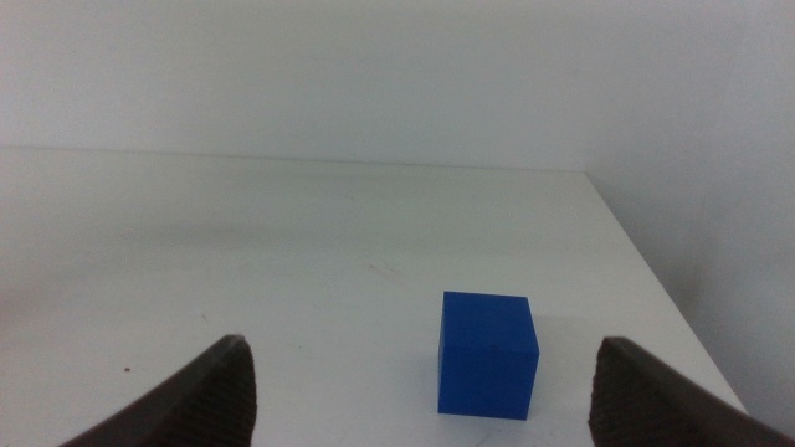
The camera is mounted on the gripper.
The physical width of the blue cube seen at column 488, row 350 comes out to 5 centimetres.
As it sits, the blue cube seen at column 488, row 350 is 5 centimetres tall.
